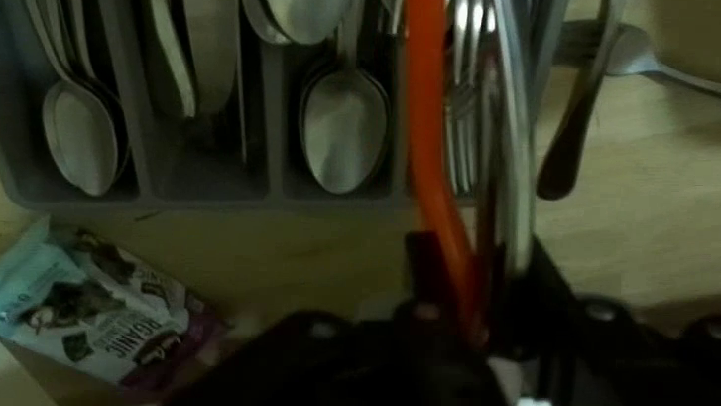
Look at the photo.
What depth would a depth sensor at the camera report for point 707,259?
roughly 0.493 m
Which object lies further away from the lens, the grey cutlery tray near 191,193 or the red handle near 426,41?
the grey cutlery tray
From the camera, how far is point 340,94?
roughly 0.348 m
closer to camera: point 43,383 or point 44,314?
point 44,314
depth from camera for point 552,132
roughly 0.410 m
distance camera point 159,268
roughly 0.465 m
Depth estimate for point 581,285, please.
roughly 0.504 m
